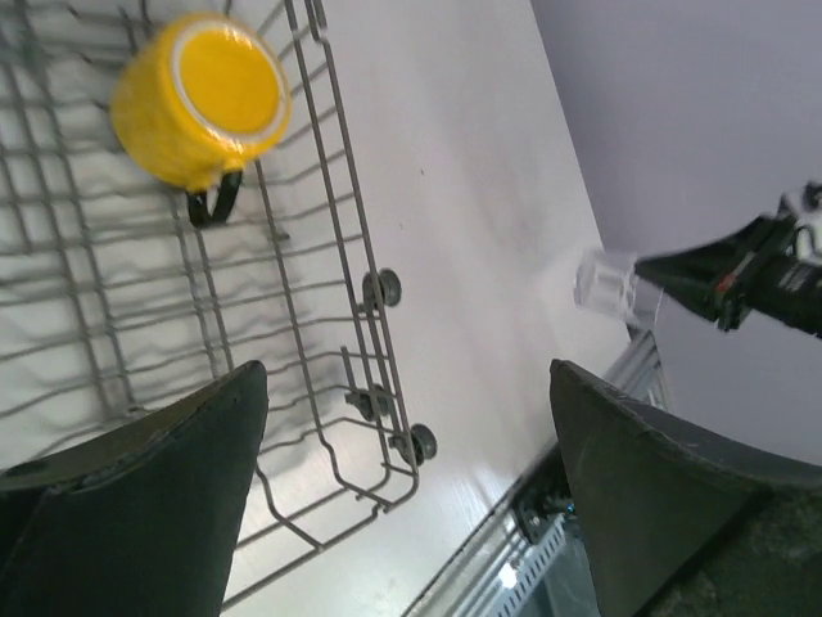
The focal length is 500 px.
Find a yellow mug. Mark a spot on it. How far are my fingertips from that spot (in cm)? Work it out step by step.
Where the fingertips would meet: pixel (407, 372), depth ~ 14.9 cm
Yellow mug: pixel (201, 103), depth ~ 27.7 cm
Ahead = object depth - fingertip depth = 27.7 - 14.9 = 12.8 cm
Right of the fingertips ~ -11.7 cm
Down from the fingertips ~ -13.4 cm
Distance = sqrt(ahead**2 + right**2 + down**2) = sqrt(12.8**2 + (-11.7)**2 + (-13.4)**2) = 21.9 cm
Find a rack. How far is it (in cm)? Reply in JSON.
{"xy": [130, 307], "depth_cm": 33.4}
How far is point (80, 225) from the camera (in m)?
0.317
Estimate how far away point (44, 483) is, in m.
0.064
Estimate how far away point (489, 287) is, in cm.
57.4
